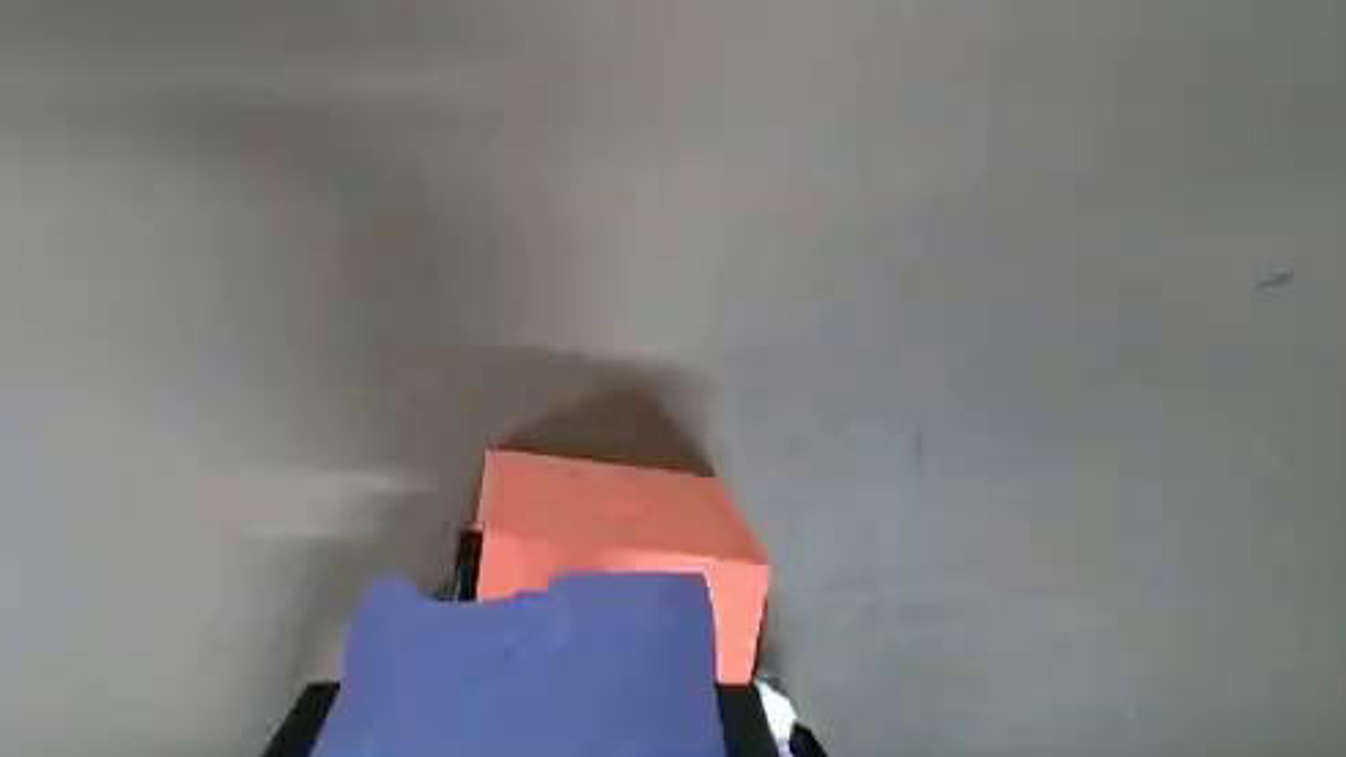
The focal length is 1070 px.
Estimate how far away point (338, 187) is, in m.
0.26
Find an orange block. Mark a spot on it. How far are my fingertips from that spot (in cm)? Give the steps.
Where the fingertips would meet: at (537, 722), depth ≈ 15.6 cm
Orange block: at (552, 517), depth ≈ 22.6 cm
Forward = object depth − fingertip depth = 22.6 − 15.6 = 7.0 cm
Right of the fingertips ≈ -0.1 cm
Down from the fingertips ≈ -1.9 cm
Distance = √(forward² + right² + down²) = √(7.0² + (-0.1)² + (-1.9)²) = 7.3 cm
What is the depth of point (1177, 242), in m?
0.28
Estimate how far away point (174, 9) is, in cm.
25.3
